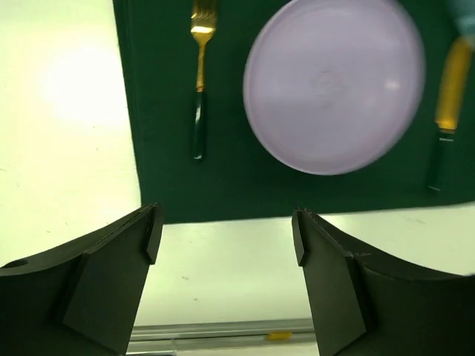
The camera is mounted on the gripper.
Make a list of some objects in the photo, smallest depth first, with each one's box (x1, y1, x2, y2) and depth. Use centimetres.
- gold fork: [191, 0, 217, 160]; 29.8 cm
- light purple plate: [243, 0, 425, 175]; 33.4 cm
- gold knife: [426, 36, 472, 191]; 34.1 cm
- dark green placemat: [114, 0, 475, 223]; 36.0 cm

